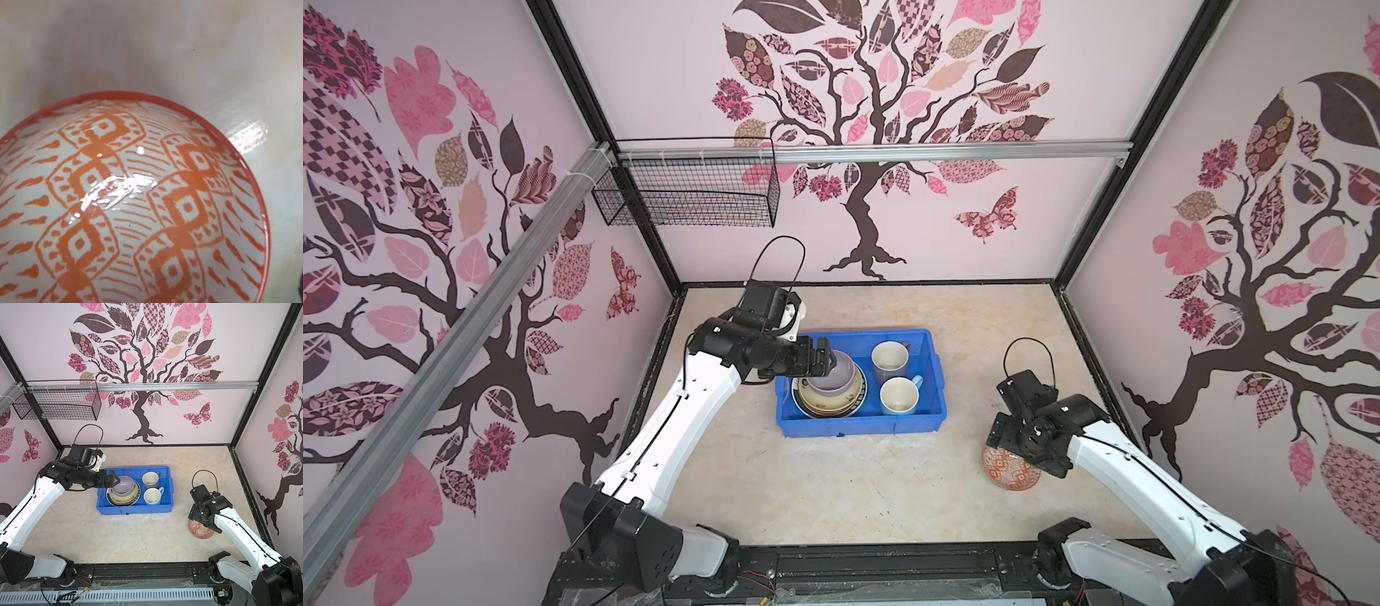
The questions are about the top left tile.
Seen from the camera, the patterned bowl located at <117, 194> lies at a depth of 181 millimeters.
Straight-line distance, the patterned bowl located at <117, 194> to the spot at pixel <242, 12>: 108 millimeters.
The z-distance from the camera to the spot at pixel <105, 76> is 171 millimeters.
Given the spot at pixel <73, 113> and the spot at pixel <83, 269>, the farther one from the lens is the spot at pixel <83, 269>.
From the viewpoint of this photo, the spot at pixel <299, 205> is 201 millimeters away.
